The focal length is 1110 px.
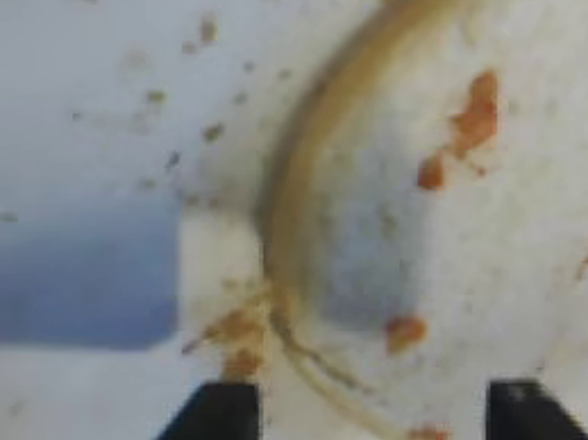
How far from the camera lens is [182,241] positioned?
0.140m

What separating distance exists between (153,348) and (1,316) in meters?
0.021

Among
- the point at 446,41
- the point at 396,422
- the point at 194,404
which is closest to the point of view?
the point at 194,404

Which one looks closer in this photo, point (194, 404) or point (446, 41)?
point (194, 404)

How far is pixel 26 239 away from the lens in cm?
13.2

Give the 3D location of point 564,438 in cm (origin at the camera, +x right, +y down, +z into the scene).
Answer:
(2.4, 2.0, 10.0)

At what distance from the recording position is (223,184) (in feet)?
0.457

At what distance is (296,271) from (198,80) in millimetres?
29

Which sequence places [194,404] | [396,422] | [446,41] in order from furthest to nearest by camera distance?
1. [396,422]
2. [446,41]
3. [194,404]

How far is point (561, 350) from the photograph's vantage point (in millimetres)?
161

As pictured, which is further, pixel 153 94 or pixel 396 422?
pixel 396 422

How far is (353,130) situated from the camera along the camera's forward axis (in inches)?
5.34

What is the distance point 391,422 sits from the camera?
156mm

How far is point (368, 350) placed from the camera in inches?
5.87

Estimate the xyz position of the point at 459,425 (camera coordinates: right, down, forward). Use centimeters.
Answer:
(2.4, 3.0, 16.0)

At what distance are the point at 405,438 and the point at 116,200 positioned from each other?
5.5 centimetres

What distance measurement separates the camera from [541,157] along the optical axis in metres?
0.143

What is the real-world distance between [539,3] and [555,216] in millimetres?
30

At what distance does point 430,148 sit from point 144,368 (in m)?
0.047

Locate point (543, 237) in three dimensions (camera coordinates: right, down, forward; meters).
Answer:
(0.034, 0.002, 0.149)

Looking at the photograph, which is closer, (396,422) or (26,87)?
(26,87)

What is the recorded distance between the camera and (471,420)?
160 mm
